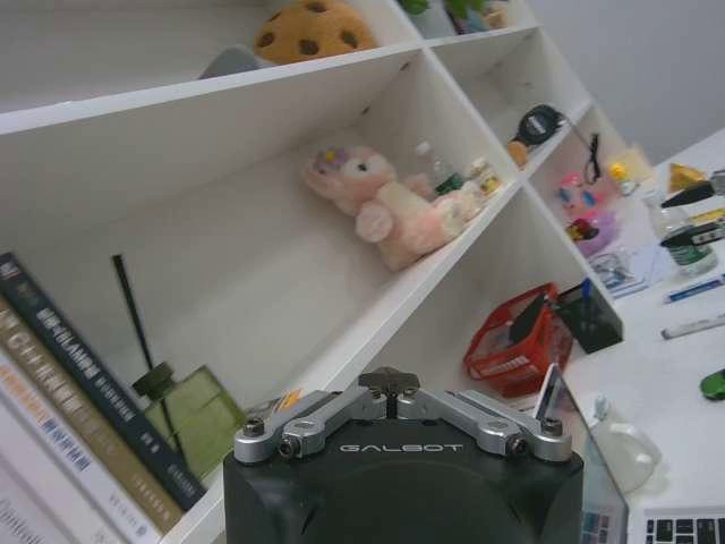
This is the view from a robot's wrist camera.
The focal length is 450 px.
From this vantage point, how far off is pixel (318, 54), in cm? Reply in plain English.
The z-distance from the camera to pixel (318, 54) is 85.4 cm.
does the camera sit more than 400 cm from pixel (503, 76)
no
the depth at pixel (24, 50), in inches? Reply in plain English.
Pixel (24, 50) appears at a camera distance of 25.0 in.
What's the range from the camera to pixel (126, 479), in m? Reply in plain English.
The camera sees pixel (126, 479) at a depth of 0.344 m.
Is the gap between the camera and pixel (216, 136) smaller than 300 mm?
no
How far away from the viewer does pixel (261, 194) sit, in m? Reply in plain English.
The z-distance from the camera to pixel (261, 194) is 0.796 m.
